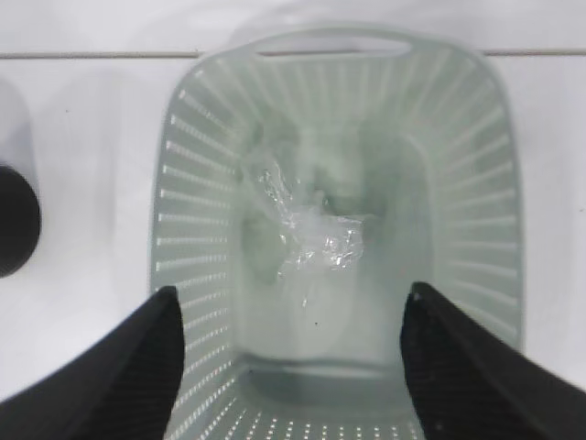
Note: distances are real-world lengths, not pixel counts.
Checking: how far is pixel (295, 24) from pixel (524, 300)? Approximately 0.221 m.
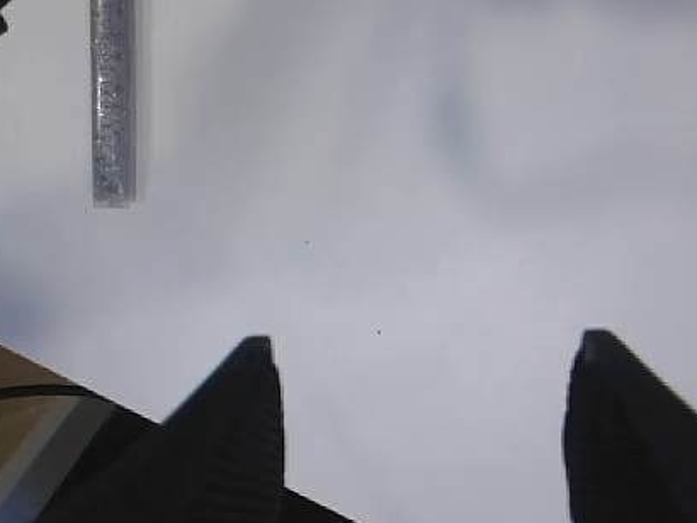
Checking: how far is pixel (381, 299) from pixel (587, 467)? Approximately 0.237 m.
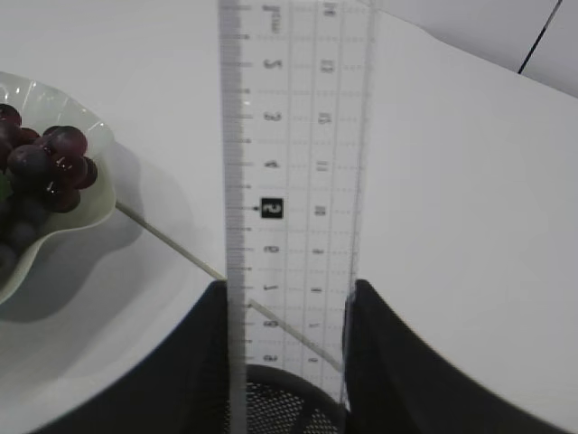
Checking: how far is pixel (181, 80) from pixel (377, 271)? Approximately 0.294 m.
